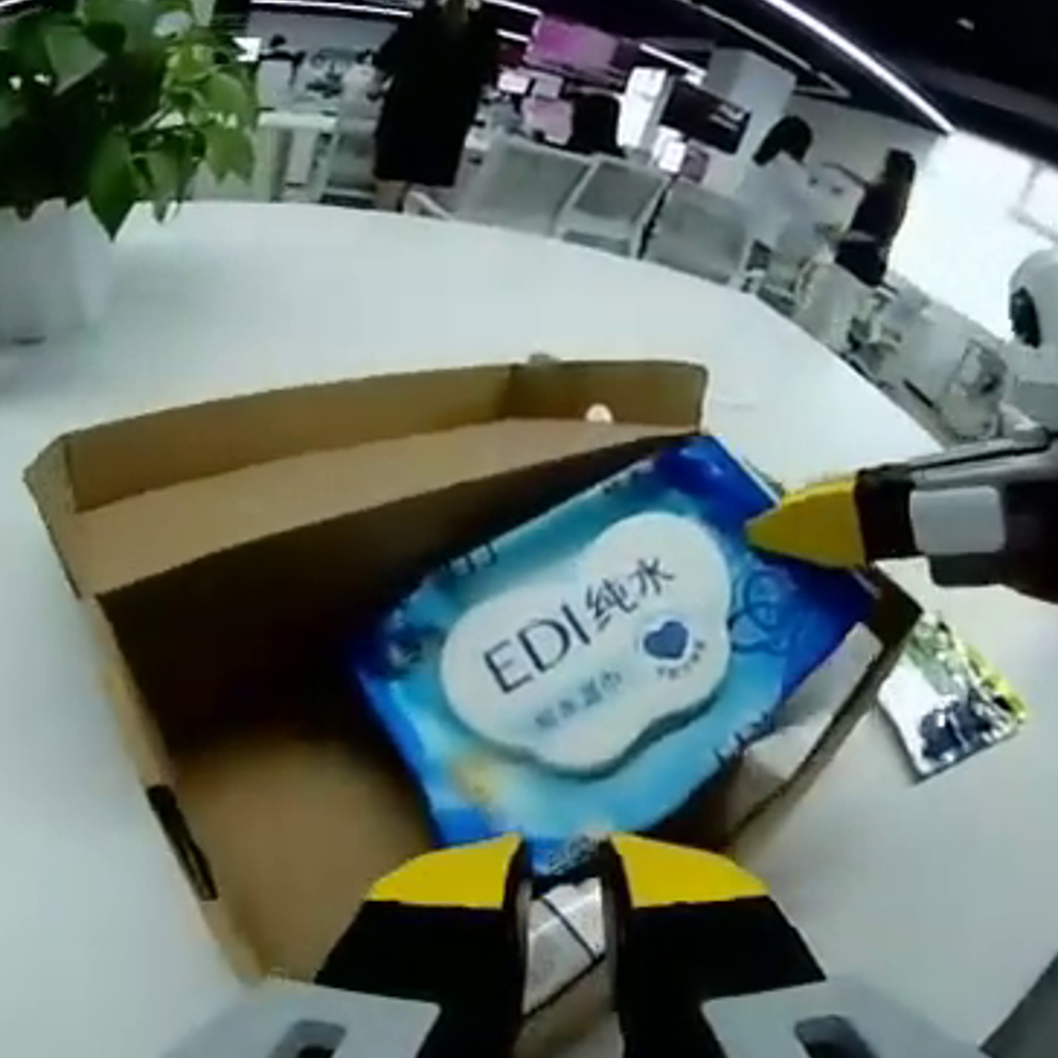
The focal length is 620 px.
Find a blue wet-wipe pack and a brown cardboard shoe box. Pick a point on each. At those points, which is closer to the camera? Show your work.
Blue wet-wipe pack: pixel (571, 675), depth ≈ 20.5 cm
Brown cardboard shoe box: pixel (236, 533), depth ≈ 17.4 cm
Compare the depths: 17.4 < 20.5
Answer: brown cardboard shoe box
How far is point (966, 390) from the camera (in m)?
4.082
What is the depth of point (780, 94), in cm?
482.5
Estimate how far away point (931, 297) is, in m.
4.114
